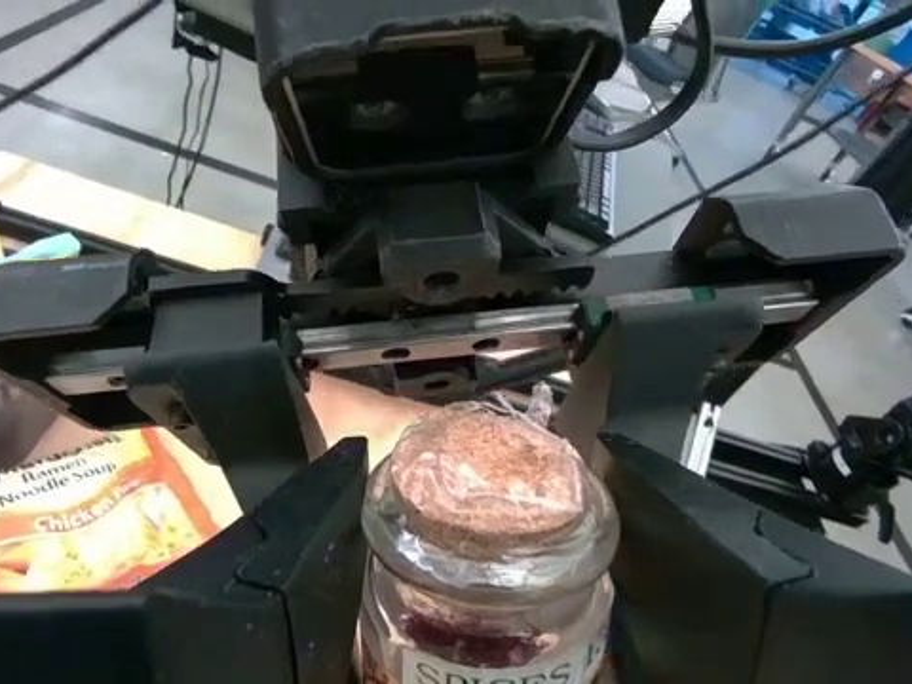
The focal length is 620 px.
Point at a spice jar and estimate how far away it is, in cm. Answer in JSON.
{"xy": [493, 532], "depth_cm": 8.3}
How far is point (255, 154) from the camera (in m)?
2.434
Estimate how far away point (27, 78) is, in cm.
226.0
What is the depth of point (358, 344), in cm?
13.4
